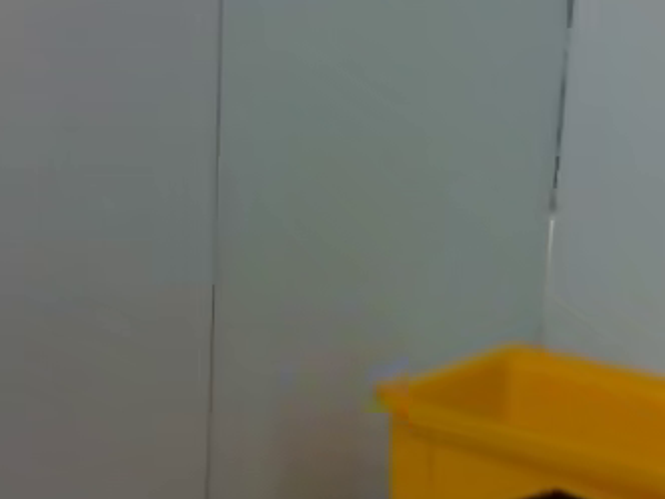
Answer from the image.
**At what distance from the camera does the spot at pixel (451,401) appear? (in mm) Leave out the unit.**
663

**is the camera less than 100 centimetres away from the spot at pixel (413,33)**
yep

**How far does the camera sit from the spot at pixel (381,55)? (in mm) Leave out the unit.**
717

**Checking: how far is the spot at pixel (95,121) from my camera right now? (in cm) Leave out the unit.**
53.5

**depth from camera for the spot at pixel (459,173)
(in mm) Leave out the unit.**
816

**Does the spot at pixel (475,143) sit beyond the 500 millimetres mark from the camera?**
yep

